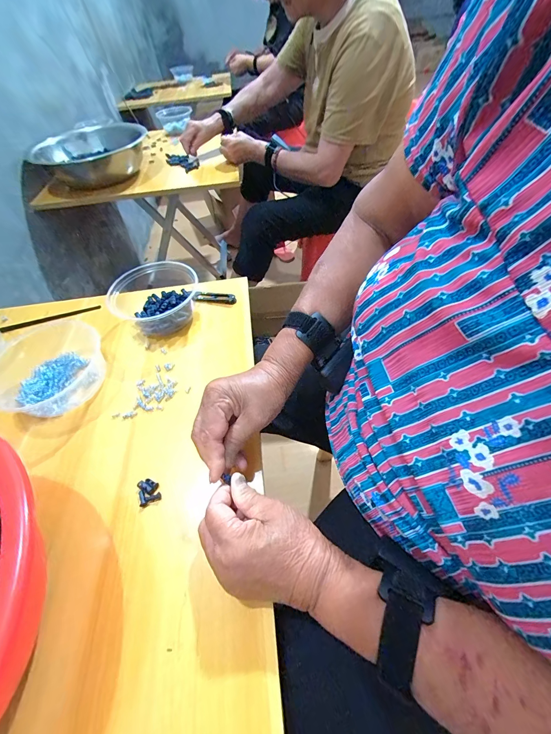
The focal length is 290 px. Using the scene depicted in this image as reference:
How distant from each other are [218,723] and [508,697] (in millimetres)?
202

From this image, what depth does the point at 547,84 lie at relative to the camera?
12.7 centimetres

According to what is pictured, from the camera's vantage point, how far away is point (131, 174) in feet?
2.92

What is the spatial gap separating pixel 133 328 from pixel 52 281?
632mm

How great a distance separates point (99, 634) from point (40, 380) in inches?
12.55

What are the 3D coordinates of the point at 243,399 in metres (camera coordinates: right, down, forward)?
(-0.031, 0.032, 0.289)

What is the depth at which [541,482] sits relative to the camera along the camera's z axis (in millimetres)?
140

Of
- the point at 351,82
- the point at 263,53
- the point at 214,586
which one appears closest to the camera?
the point at 214,586

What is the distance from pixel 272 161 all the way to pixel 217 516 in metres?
0.97

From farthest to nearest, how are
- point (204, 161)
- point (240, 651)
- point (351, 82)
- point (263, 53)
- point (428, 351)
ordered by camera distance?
point (263, 53) > point (204, 161) > point (351, 82) > point (240, 651) > point (428, 351)

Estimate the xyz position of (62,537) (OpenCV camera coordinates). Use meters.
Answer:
(-0.220, 0.176, 0.304)

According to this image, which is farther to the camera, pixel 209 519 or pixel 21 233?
pixel 21 233

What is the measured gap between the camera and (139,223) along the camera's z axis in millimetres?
1447

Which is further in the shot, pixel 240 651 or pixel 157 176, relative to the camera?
pixel 157 176

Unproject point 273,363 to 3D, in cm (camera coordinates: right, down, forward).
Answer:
(-0.2, -0.4, 31.6)

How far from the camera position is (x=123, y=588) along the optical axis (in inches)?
10.84

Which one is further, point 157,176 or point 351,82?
point 157,176

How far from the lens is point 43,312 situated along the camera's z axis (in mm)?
513

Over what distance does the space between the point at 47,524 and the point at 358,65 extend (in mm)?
1023

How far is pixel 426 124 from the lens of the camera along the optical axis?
0.22m

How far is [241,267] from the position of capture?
98.8cm

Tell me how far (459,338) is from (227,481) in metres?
0.23

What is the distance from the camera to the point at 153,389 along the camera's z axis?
0.40 meters
